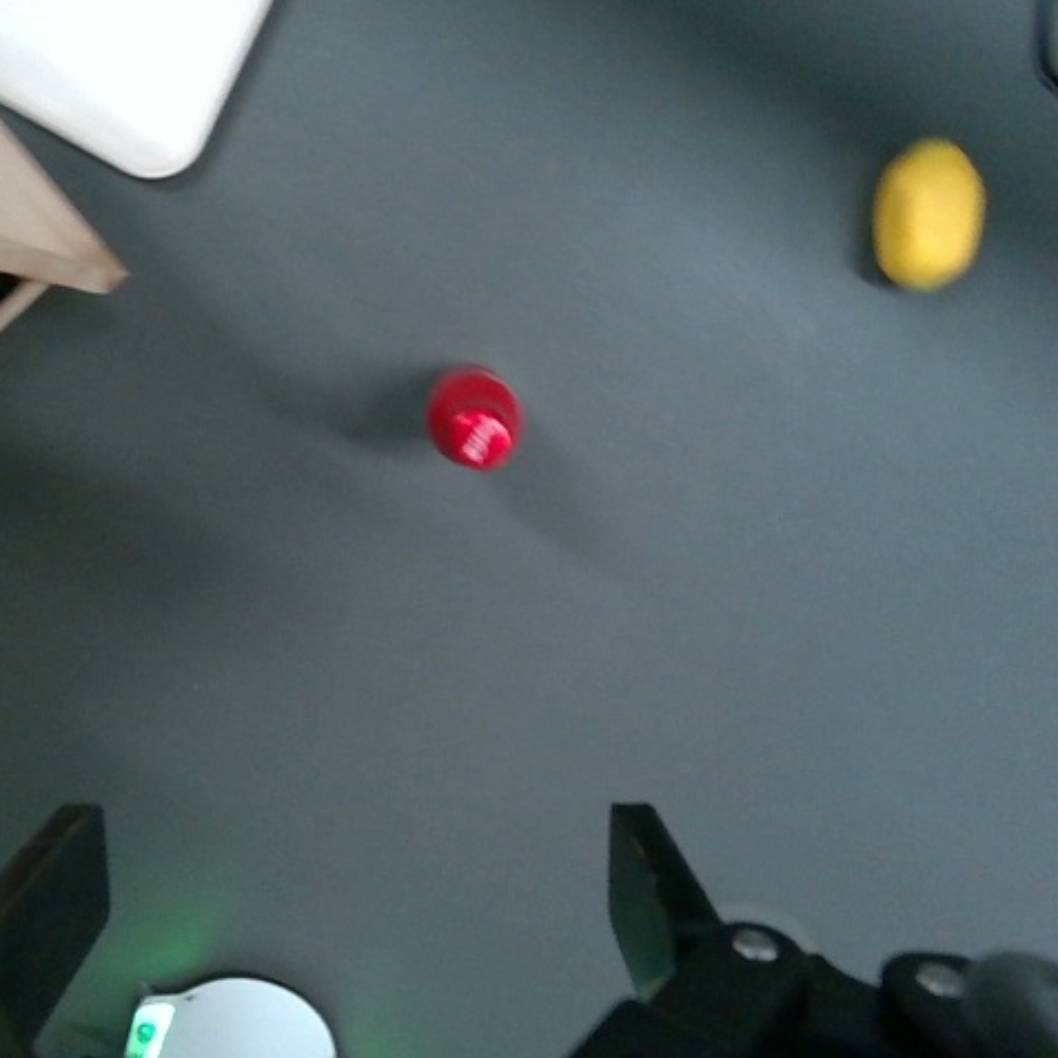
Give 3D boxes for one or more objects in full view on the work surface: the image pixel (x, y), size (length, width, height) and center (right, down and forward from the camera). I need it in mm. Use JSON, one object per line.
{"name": "red bottle", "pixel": [475, 418], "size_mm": [45, 41, 190], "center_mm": [-34, -71, 485]}
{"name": "yellow lemon", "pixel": [930, 200], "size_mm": [88, 55, 41], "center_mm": [240, -193, 563]}

